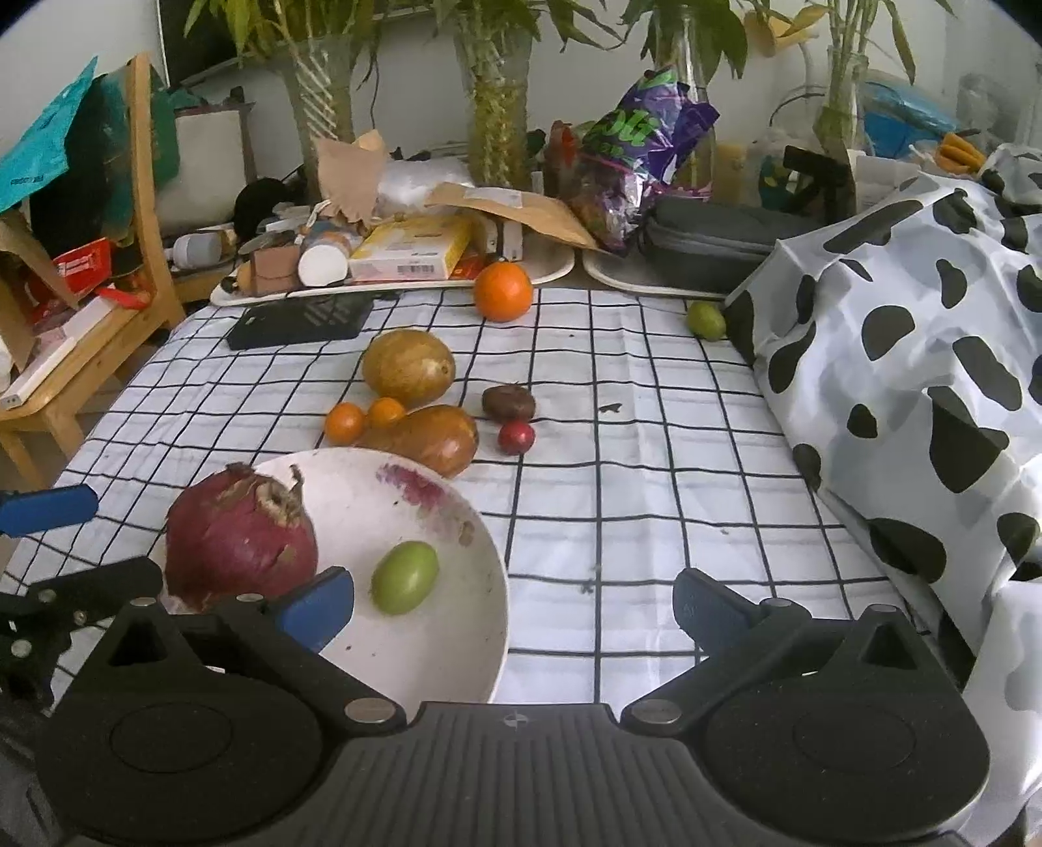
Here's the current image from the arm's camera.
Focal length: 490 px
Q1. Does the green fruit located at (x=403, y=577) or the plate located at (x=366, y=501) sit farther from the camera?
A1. the plate

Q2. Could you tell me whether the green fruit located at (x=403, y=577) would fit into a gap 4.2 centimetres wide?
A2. yes

